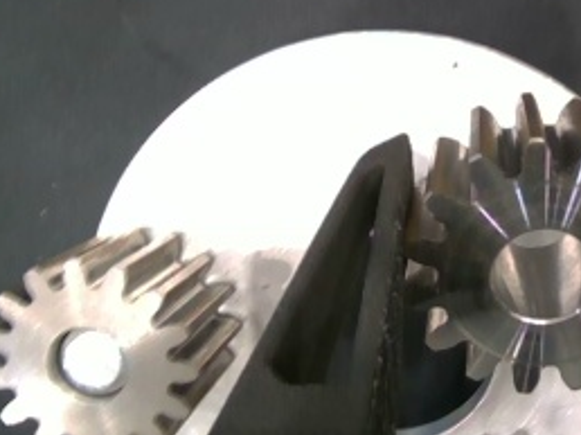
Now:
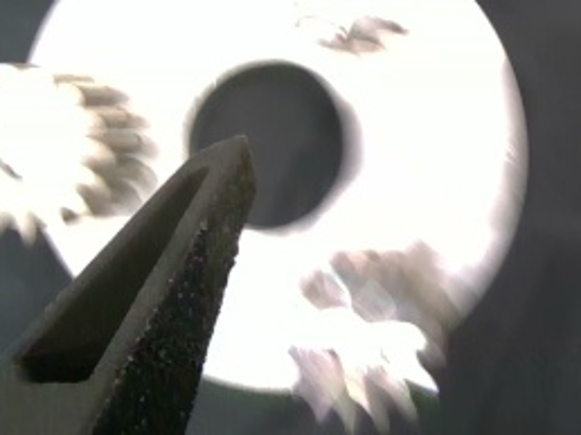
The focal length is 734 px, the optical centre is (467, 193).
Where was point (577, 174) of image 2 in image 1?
out of view
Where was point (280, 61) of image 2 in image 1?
hidden
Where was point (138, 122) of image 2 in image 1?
[228, 289]
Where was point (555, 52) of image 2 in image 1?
out of view
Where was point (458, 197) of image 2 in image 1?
out of view
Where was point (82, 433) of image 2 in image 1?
on the gripper
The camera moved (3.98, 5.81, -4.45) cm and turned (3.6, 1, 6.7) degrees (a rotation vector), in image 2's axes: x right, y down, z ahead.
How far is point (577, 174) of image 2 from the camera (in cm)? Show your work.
Match in image 1: out of view, so can't triangulate
Estimated depth ≈ 22.0 cm
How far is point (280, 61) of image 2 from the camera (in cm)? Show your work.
Match in image 1: hidden, so can't triangulate
Estimated depth ≈ 20.9 cm
